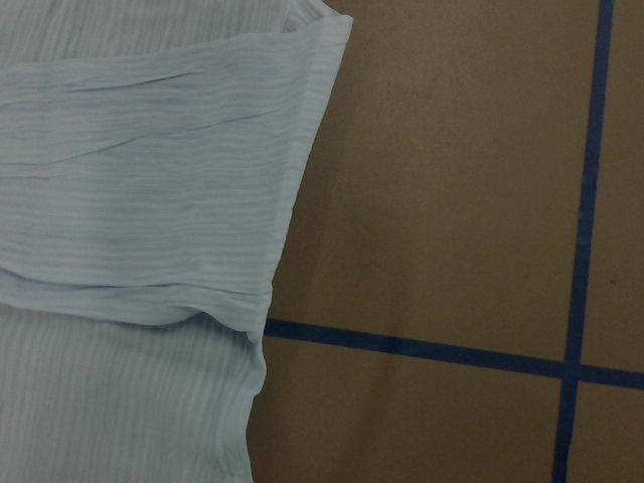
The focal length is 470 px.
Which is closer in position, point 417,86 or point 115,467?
point 115,467

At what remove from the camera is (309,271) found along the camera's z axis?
0.874 feet

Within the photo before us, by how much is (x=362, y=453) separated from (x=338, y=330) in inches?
2.68

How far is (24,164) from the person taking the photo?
0.849 feet

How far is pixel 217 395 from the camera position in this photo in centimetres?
25.2

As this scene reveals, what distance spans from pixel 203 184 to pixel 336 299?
9.9cm

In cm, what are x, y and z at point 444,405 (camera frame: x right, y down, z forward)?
(6.8, 9.3, 26.3)

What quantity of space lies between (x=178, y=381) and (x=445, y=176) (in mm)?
192

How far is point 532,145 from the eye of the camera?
0.285 meters

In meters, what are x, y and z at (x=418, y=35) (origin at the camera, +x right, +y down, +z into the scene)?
(0.059, -0.127, 0.288)

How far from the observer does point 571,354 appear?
27.1cm

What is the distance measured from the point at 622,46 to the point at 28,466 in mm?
426

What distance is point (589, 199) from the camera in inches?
11.14

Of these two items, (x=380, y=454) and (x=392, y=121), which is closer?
(x=380, y=454)

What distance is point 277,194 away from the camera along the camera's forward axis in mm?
253

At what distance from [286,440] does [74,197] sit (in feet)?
0.582

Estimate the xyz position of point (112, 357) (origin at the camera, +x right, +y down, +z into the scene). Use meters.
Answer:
(-0.114, 0.064, 0.251)

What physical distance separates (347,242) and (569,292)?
135 millimetres

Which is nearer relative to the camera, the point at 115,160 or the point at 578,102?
the point at 115,160

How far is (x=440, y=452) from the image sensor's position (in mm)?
260

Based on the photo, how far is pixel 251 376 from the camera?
10.01 inches
